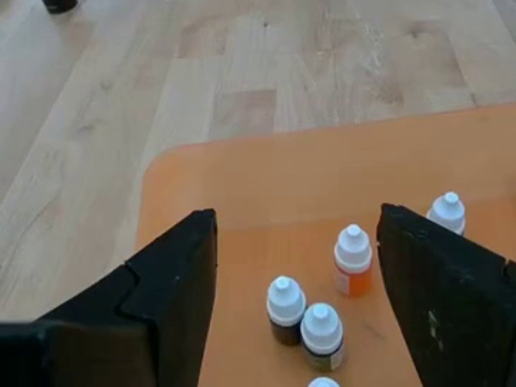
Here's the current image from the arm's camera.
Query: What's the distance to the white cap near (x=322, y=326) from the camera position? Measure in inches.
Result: The depth is 7.4in.
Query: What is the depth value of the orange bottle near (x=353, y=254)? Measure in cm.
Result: It's 21.0cm away.
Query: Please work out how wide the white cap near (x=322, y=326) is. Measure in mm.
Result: Something like 17mm.
